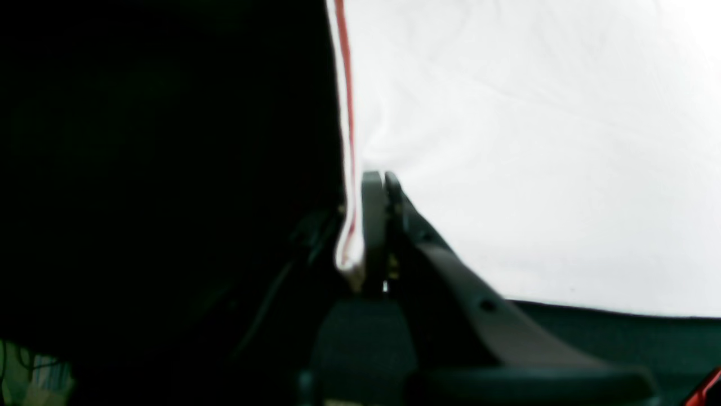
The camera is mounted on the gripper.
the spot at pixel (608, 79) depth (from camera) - 195 mm.
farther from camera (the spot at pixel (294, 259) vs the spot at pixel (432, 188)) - The spot at pixel (432, 188).
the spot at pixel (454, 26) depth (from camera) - 185 mm.
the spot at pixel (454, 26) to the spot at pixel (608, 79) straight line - 106 mm.
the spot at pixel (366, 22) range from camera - 180 mm.
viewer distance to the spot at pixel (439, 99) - 175 mm.
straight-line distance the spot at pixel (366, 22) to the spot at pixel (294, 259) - 160 mm.
